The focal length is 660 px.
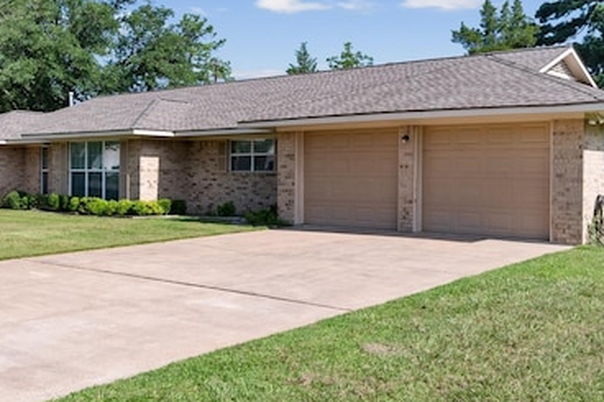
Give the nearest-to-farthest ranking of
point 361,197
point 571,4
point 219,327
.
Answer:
1. point 219,327
2. point 361,197
3. point 571,4

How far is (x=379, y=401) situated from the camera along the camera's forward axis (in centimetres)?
450

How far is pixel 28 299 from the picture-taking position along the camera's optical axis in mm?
7934

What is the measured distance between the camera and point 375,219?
1572 centimetres

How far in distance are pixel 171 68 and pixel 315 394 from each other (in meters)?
39.6

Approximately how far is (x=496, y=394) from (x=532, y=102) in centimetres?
871

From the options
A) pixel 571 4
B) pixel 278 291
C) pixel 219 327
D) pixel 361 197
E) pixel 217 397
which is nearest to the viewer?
pixel 217 397

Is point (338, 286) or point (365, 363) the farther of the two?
point (338, 286)

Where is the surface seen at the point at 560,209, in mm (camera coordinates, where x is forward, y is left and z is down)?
(12601, -4968, 155)

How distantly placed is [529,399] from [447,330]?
168 centimetres

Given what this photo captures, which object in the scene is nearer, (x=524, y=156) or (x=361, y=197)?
(x=524, y=156)

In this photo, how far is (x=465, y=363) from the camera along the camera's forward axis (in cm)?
529

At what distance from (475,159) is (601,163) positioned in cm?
249

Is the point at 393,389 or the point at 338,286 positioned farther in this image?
the point at 338,286

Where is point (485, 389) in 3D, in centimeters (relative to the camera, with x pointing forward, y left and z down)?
(472, -129, 132)

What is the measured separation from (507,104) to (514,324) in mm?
6964

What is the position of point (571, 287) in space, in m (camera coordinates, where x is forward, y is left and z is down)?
(8.10, -3.31, 1.06)

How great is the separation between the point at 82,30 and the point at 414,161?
30859 millimetres

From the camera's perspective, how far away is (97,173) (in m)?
22.3

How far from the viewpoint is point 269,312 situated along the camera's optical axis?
7124mm

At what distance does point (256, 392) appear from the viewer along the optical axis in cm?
463

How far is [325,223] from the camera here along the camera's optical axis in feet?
54.7

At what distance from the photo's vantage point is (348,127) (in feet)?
51.4
